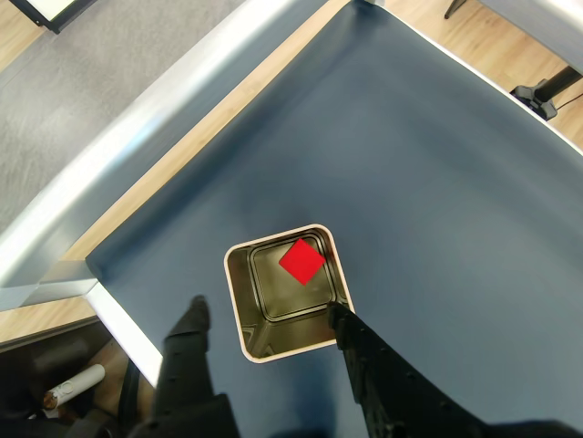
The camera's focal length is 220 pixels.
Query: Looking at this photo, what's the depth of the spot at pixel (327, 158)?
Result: Roughly 20.3 cm.
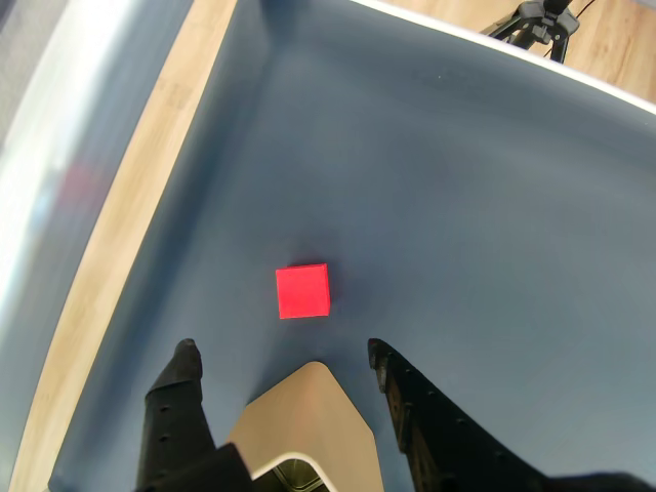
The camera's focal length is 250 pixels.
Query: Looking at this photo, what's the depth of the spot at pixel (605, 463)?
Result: Roughly 18.6 cm.
